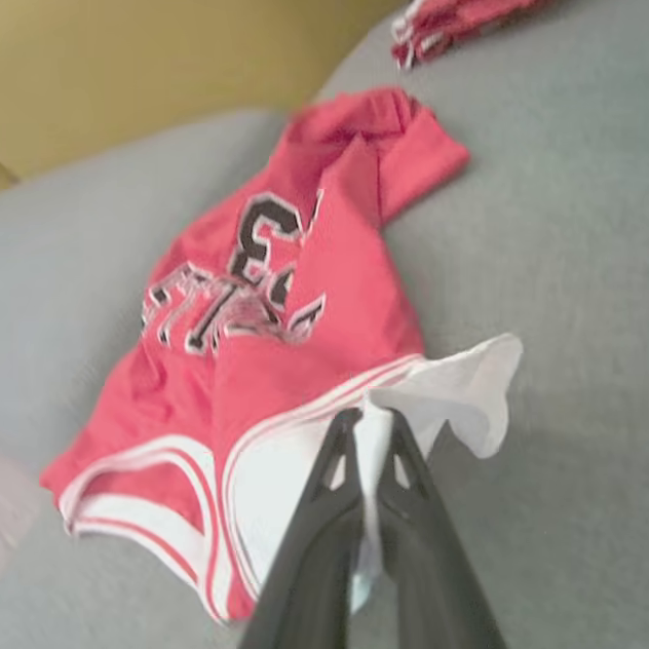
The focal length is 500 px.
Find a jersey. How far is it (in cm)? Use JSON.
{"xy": [224, 395], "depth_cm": 22.7}
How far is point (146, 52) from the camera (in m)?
0.793
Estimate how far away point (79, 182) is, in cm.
86.3
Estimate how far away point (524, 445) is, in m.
0.210
